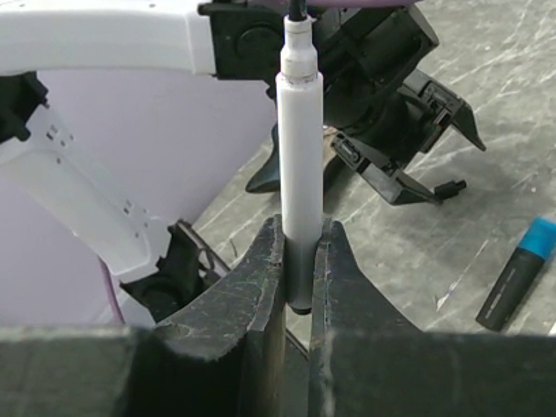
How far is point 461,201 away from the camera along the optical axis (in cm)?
54.1

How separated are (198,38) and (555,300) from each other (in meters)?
0.341

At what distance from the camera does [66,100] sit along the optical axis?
797mm

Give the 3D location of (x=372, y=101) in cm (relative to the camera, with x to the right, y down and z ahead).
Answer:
(7.7, -8.7, 42.7)

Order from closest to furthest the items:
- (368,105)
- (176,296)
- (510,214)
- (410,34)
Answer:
(410,34), (368,105), (510,214), (176,296)

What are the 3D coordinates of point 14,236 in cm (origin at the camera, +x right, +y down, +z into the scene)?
(-38.5, 3.9, 82.0)

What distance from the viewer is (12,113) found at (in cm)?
44.2

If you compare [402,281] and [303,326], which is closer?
[303,326]

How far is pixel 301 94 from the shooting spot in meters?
0.102

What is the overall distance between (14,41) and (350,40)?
244mm

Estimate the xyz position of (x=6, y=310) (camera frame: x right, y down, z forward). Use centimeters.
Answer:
(-40.4, 15.0, 84.5)

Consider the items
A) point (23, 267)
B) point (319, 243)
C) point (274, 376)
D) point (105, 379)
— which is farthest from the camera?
point (23, 267)

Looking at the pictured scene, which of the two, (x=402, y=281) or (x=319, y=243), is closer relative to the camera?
(x=319, y=243)

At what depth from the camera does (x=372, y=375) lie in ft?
0.107

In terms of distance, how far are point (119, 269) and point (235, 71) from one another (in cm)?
27.0

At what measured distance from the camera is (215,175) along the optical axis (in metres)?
0.935

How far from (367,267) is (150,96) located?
46.7 cm

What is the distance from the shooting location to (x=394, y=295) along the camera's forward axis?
0.532m

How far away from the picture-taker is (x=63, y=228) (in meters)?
0.847

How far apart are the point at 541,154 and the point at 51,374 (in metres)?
0.547

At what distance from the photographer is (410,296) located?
0.516m

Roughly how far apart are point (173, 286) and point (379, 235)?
0.229 meters

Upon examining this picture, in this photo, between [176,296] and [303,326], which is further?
[176,296]
